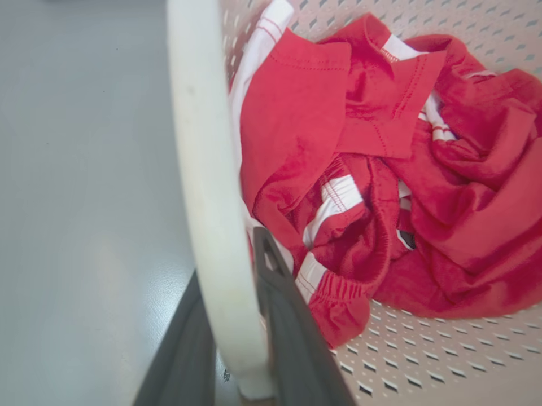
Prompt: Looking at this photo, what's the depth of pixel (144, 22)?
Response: 31.0 cm

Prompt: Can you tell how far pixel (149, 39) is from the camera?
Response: 30.6 cm

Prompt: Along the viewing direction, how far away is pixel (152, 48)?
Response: 30.6 cm

